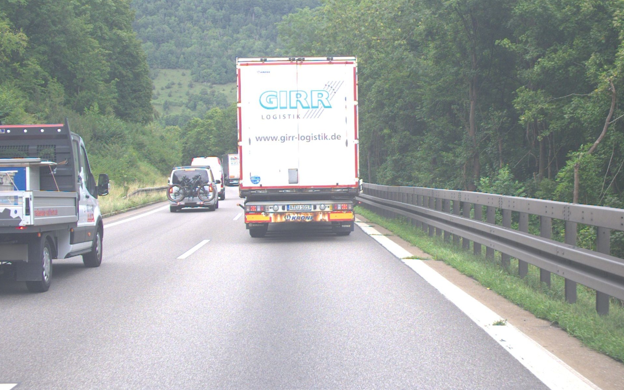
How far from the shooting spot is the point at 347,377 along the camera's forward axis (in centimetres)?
841

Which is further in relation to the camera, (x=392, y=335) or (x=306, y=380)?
(x=392, y=335)

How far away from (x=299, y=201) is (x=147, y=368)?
58.5 feet

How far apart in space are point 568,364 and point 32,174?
27.3ft

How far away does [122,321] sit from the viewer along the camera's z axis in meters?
11.7

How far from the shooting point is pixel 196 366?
898cm

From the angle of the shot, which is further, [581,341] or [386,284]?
[386,284]

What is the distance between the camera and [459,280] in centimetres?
1595

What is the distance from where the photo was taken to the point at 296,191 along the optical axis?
2306 centimetres

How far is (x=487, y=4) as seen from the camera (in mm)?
36539

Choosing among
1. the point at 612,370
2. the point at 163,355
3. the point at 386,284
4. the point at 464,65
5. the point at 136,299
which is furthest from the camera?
the point at 464,65

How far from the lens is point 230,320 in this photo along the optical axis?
38.2ft

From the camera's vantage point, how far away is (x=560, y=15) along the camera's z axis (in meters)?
31.3

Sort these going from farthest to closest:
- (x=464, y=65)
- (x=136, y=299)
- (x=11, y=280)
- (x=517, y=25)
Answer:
1. (x=464, y=65)
2. (x=517, y=25)
3. (x=136, y=299)
4. (x=11, y=280)

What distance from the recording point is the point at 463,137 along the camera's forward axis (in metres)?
48.2

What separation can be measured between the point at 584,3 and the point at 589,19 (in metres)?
0.49

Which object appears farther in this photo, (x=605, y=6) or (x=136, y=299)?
(x=605, y=6)

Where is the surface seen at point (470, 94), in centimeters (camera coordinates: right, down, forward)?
(670, -421, 4724)

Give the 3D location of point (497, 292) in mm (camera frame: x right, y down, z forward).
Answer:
(2369, 1240, 14302)

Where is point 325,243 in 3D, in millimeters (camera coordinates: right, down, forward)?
(285, 1029, 23963)

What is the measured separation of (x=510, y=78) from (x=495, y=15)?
6918 mm

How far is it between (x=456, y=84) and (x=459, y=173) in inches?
196

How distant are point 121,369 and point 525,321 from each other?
4578 millimetres
